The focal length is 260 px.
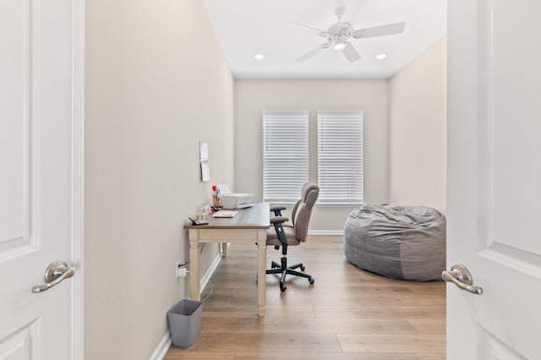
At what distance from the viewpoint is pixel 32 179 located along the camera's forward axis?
714 mm

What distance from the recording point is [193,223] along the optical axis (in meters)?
2.10

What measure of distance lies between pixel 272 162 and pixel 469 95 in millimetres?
4248

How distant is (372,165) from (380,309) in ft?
10.6

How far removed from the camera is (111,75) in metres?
1.17

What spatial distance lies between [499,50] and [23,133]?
125cm

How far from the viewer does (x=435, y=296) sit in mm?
2540

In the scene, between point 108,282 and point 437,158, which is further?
point 437,158

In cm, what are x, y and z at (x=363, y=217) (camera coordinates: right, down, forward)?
(123, 50, 345)

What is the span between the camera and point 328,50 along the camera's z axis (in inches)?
149

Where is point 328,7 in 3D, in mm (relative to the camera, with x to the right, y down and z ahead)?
(613, -1833, 2794)

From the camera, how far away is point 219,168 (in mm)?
3604

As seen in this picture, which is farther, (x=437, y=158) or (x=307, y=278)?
(x=437, y=158)

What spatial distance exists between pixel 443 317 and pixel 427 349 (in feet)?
1.77

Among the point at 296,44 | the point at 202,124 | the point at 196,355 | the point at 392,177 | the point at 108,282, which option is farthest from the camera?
the point at 392,177

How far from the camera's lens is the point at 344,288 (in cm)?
271

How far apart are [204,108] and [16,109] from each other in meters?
2.20

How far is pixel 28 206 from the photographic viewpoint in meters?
0.70

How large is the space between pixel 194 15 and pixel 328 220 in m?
3.88

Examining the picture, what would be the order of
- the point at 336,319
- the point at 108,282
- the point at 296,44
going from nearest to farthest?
the point at 108,282 → the point at 336,319 → the point at 296,44

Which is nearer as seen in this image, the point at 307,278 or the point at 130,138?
the point at 130,138

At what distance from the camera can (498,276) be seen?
0.65 metres

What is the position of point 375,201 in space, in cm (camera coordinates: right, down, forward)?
(201, 41, 499)
